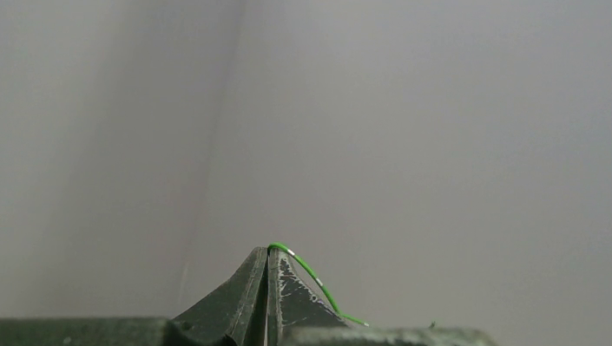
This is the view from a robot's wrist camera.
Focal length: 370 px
Can you tell me which is farther away, point (215, 223) or point (423, 127)?
Point (215, 223).

quick q: point (425, 259) under 10 inches from the cam? Write 1 for yes and 0 for no.
0

What's the range from the camera to point (415, 313)? No need to be exact.
~24 inches.

Point (348, 182) — depth? No need to be exact.
~23 inches.

